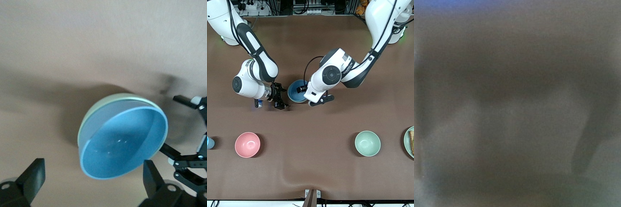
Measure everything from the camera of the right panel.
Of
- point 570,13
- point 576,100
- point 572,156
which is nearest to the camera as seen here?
point 570,13

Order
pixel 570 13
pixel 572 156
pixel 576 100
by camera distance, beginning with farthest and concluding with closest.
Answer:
pixel 572 156, pixel 576 100, pixel 570 13

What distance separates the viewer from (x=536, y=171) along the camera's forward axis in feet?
0.506

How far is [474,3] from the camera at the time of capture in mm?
102

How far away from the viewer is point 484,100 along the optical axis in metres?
0.125

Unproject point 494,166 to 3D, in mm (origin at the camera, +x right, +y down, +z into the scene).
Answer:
(-12, 34, 148)

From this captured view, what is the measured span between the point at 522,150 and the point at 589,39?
0.210ft

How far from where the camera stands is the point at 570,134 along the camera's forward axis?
0.467ft

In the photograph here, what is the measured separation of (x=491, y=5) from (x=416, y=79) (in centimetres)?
4.4

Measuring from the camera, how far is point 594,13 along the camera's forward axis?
4.32 inches

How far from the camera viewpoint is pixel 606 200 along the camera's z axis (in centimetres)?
17.5

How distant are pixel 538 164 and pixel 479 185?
0.036m

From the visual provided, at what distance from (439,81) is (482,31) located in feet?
0.093

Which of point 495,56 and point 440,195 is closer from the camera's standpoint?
point 495,56

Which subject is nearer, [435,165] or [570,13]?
[570,13]

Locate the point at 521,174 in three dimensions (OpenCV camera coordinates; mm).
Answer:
(2, 40, 154)

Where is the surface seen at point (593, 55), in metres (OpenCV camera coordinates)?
(0.032, -0.020, 0.119)

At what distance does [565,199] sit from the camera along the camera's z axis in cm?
17.0

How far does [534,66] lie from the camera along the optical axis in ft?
0.390

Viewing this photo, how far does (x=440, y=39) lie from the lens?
0.108m

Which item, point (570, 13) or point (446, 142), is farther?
point (446, 142)

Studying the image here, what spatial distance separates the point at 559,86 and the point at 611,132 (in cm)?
4.2

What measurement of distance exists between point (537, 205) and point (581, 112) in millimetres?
71
